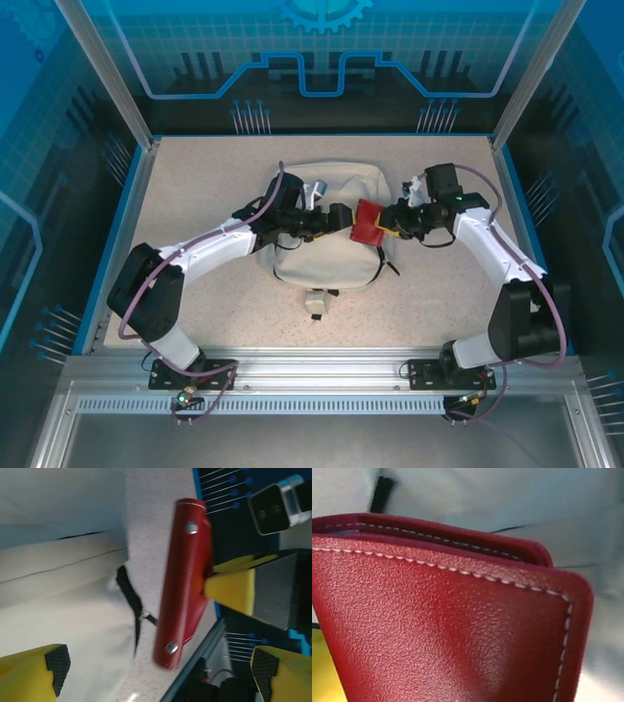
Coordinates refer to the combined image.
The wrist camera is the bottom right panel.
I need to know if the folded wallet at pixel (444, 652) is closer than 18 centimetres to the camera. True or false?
true

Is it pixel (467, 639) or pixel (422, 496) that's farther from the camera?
pixel (422, 496)

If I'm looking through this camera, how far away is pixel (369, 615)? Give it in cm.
8.6

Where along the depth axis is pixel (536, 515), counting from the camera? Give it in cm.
17.1

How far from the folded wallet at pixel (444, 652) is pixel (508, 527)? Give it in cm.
11.6

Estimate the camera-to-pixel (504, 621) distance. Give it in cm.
6.8

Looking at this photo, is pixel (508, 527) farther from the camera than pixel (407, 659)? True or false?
true

